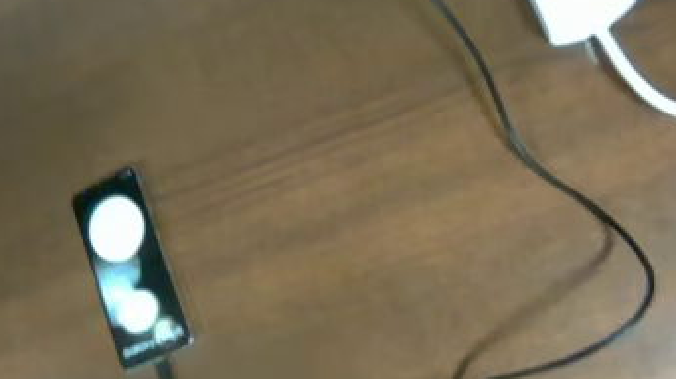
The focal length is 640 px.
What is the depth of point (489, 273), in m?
0.46
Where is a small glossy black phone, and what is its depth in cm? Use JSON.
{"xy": [143, 312], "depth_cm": 54.5}
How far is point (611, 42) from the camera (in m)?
0.45
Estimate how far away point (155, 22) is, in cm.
59.5
